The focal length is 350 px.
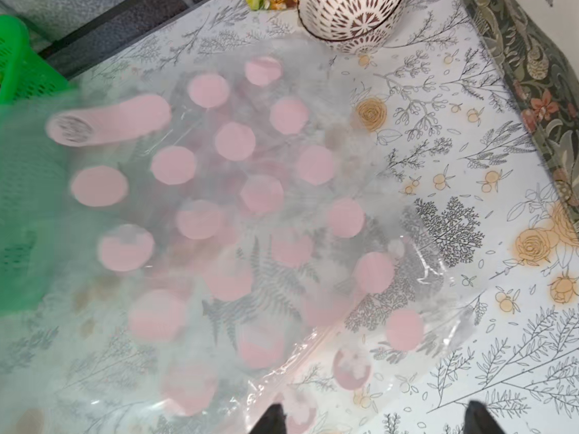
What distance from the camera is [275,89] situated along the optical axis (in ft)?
1.429

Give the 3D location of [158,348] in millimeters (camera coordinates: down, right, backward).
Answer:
(132, -133, -411)

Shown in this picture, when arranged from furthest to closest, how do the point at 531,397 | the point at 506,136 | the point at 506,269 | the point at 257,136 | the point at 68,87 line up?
the point at 68,87, the point at 257,136, the point at 506,136, the point at 506,269, the point at 531,397

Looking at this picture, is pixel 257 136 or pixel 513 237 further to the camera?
pixel 257 136

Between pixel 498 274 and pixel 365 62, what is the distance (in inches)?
10.16

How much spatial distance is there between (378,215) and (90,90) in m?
0.493

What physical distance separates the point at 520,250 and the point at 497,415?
125mm

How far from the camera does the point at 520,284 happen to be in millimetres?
249

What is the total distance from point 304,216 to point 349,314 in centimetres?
10.7

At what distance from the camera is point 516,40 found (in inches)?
11.19

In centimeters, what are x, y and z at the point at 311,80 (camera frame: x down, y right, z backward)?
(-14.9, 3.0, -41.4)

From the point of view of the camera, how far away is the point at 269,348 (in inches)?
13.64

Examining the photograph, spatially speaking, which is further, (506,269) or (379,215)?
(379,215)

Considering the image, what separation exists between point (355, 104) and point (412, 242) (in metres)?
0.161

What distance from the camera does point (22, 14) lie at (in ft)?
1.961

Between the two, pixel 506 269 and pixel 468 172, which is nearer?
pixel 506 269

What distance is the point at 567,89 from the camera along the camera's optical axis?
21.5 centimetres

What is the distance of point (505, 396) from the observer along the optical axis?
234 mm

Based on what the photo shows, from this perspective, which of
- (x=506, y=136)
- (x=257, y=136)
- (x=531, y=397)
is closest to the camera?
(x=531, y=397)

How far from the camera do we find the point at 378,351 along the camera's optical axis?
293mm

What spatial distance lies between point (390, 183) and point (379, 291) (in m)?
0.100

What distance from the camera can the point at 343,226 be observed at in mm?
343

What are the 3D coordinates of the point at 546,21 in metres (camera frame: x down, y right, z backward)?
(-0.124, 0.172, -0.201)
